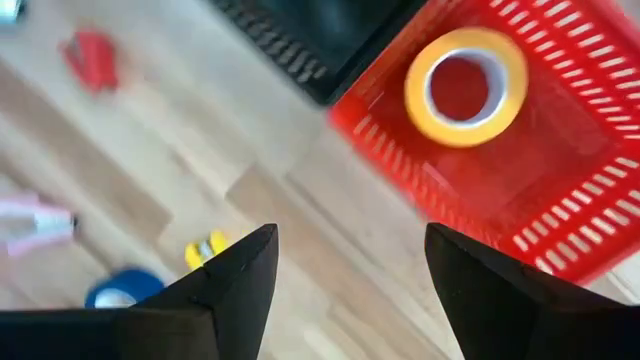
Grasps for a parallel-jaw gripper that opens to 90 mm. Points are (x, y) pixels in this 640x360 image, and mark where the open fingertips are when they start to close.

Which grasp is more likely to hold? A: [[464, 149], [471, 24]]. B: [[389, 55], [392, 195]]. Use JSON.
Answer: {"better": "A", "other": "slips"}

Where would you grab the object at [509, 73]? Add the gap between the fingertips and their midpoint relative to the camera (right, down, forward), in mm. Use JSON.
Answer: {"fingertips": [[450, 151], [471, 24]], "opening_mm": 73, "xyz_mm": [80, -53, 190]}

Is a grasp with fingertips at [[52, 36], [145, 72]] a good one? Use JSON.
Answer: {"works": true}

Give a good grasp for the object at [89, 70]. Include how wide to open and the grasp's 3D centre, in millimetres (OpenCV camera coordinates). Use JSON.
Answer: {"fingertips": [[69, 69], [126, 59]], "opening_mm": 50, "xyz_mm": [-166, -84, 234]}

